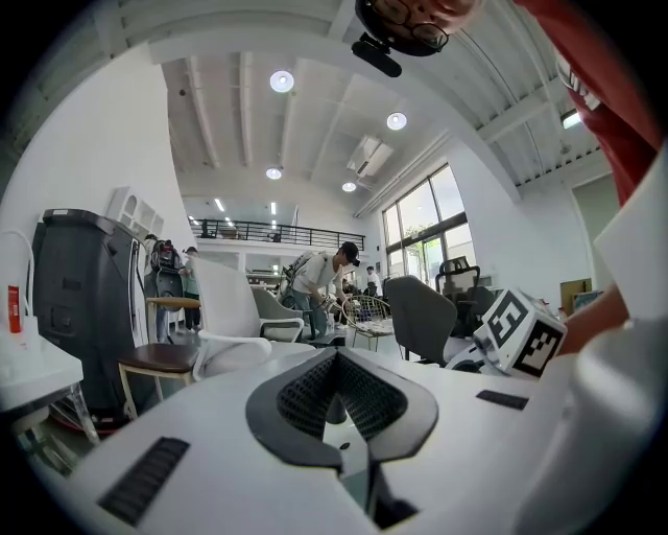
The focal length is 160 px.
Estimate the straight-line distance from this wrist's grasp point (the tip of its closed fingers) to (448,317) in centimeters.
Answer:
65.5

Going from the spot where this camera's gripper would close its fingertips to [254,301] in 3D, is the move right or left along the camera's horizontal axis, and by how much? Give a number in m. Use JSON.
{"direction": "left", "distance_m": 0.516}

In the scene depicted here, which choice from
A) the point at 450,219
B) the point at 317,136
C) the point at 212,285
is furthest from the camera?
the point at 317,136

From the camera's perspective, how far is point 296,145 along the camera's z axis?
14.674ft

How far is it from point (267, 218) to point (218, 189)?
226.5cm

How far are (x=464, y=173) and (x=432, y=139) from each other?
1.19 metres

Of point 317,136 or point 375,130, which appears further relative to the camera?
point 317,136

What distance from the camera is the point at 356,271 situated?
7042mm

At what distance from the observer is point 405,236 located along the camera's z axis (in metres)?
5.11

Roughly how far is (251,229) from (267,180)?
6.674ft

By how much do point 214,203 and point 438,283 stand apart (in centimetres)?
734.9

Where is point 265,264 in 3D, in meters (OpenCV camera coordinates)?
(-2.552, -0.213, 5.653)

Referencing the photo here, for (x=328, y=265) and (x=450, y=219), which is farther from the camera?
(x=450, y=219)

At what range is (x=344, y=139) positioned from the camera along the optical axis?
4.19 meters

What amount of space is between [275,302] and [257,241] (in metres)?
5.05

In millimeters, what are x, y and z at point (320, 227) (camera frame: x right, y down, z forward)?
(-494, -1720, 6102)

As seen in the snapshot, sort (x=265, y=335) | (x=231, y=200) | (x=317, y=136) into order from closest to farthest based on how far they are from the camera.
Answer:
(x=265, y=335), (x=317, y=136), (x=231, y=200)

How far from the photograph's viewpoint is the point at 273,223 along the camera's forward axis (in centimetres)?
593.3

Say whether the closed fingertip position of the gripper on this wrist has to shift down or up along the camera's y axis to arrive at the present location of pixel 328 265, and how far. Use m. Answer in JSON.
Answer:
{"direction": "up", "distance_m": 0.099}

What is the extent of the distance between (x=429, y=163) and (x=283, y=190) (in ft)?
16.52

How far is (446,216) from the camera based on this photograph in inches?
139.83

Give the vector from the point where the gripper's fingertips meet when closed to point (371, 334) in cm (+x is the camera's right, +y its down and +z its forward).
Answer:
(26.1, 40.8, 95.3)

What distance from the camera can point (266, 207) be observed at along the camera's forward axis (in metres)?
5.67

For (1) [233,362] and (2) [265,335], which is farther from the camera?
(2) [265,335]

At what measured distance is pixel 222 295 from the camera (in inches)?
25.32

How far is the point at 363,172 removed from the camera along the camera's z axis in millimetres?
4559

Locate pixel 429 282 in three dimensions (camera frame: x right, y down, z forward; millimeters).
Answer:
(2830, 358, 4210)
